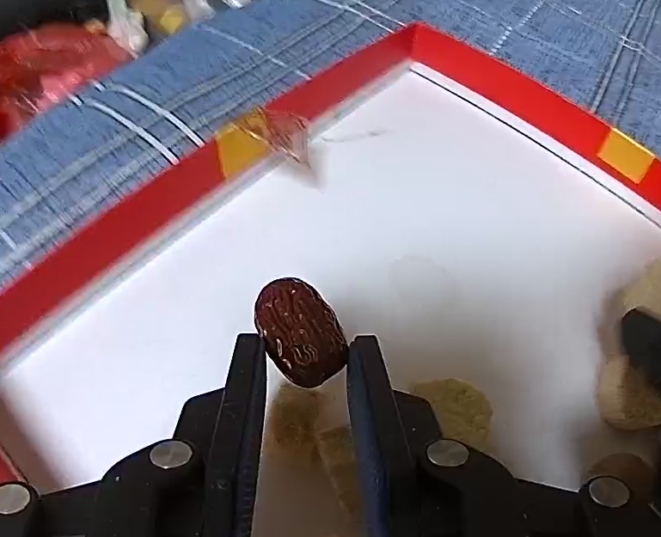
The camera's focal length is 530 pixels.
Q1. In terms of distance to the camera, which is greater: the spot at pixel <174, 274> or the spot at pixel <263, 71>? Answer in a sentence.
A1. Between the spot at pixel <263, 71> and the spot at pixel <174, 274>, the one that lies farther from the camera is the spot at pixel <263, 71>.

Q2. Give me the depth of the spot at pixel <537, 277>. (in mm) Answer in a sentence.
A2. The range from the camera to the spot at pixel <537, 277> is 195 mm.

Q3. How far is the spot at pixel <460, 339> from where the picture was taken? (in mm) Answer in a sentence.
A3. Seen from the camera, the spot at pixel <460, 339> lies at a depth of 177 mm.

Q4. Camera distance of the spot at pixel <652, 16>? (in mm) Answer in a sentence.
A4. From where the picture was taken, the spot at pixel <652, 16> is about 365 mm away.

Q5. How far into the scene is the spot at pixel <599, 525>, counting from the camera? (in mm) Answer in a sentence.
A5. The distance from the camera to the spot at pixel <599, 525> is 64 mm.

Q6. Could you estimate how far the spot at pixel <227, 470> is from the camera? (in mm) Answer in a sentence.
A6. Along the camera's viewing axis, the spot at pixel <227, 470> is 79 mm out.

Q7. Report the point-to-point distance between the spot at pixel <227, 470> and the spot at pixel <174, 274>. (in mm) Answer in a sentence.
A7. The vector from the spot at pixel <227, 470> to the spot at pixel <174, 274> has a length of 111 mm.

